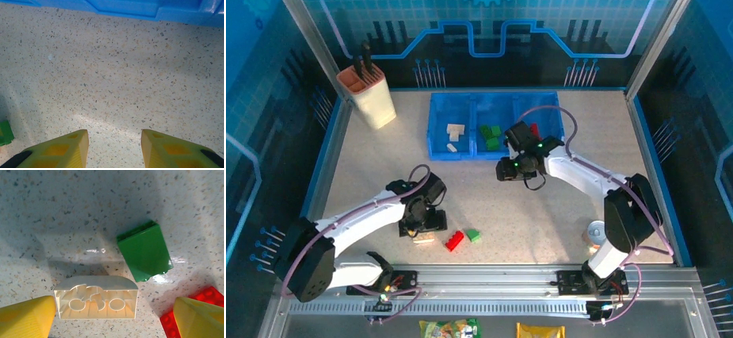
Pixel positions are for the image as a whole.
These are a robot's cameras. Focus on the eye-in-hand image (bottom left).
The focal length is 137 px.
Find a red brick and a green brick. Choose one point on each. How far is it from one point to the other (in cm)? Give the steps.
Red brick: at (169, 322), depth ≈ 13.3 cm
Green brick: at (145, 256), depth ≈ 10.0 cm
Gap across the image ≈ 7.3 cm
Depth gap = 13.3 - 10.0 = 3.3 cm
Total distance = √(gap across the image² + depth gap²) = √(7.3² + 3.3²) = 8.0 cm
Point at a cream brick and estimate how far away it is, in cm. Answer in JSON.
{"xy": [96, 297], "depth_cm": 11.7}
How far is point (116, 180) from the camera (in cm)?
9.3
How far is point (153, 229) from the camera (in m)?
0.09
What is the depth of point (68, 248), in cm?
11.2
